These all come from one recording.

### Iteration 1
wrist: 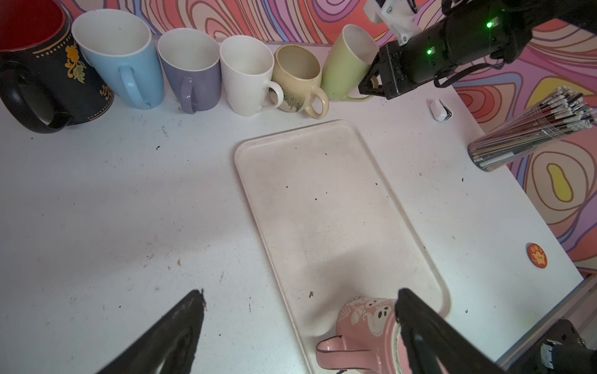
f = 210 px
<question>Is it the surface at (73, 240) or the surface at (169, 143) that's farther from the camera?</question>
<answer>surface at (169, 143)</answer>
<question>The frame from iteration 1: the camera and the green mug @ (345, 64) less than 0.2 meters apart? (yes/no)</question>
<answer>no</answer>
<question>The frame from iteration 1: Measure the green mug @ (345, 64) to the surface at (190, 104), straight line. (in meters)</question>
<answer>0.257</answer>

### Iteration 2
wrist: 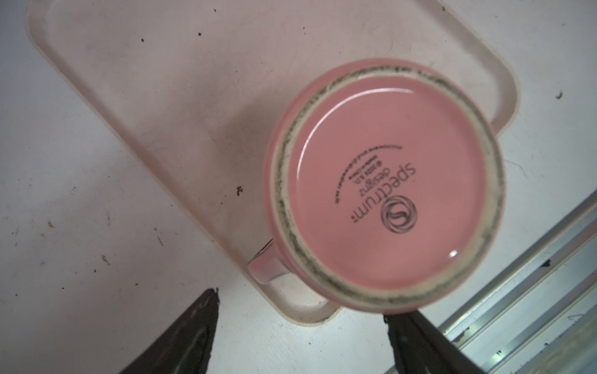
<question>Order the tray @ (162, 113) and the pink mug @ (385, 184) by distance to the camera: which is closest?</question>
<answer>pink mug</answer>
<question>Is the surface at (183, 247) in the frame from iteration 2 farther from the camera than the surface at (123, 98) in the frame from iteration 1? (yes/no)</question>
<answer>no</answer>
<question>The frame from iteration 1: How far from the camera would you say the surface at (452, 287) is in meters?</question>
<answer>0.378</answer>

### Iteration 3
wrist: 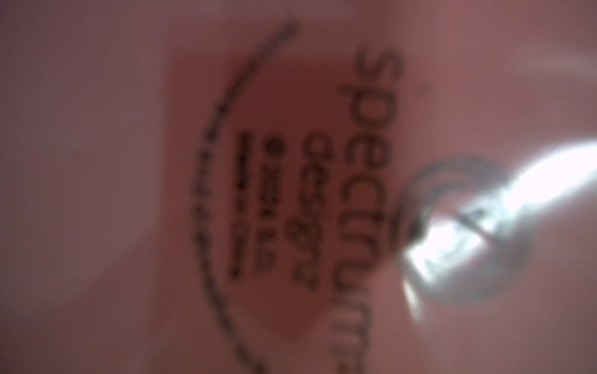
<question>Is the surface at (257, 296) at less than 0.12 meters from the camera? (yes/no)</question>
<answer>yes</answer>
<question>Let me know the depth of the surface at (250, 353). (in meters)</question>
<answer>0.061</answer>
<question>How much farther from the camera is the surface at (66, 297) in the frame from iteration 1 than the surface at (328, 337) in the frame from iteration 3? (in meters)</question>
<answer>0.146</answer>
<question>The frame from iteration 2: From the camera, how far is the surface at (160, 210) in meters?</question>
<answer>0.195</answer>
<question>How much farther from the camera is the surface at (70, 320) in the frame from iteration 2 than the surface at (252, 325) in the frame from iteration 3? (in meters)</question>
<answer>0.112</answer>
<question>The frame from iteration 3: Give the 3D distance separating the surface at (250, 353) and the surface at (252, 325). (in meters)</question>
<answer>0.026</answer>
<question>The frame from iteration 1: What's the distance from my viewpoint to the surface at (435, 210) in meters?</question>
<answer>0.438</answer>
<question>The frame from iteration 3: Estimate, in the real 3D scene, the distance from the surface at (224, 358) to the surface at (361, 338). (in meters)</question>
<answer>0.064</answer>
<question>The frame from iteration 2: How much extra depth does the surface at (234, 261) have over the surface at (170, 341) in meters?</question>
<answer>0.121</answer>
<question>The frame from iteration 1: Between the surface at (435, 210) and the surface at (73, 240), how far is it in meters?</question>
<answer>0.595</answer>
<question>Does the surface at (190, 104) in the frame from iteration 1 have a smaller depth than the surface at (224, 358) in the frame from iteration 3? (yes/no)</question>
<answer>no</answer>
